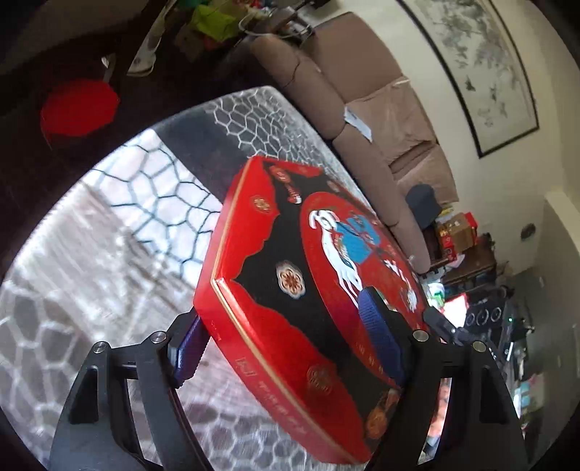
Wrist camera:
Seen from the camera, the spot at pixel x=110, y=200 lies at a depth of 5.5 in.
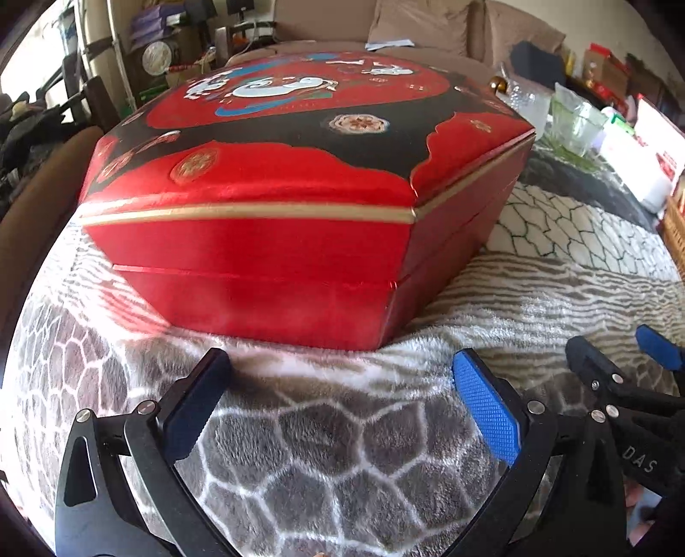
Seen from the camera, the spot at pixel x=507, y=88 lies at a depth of 8.8 in.
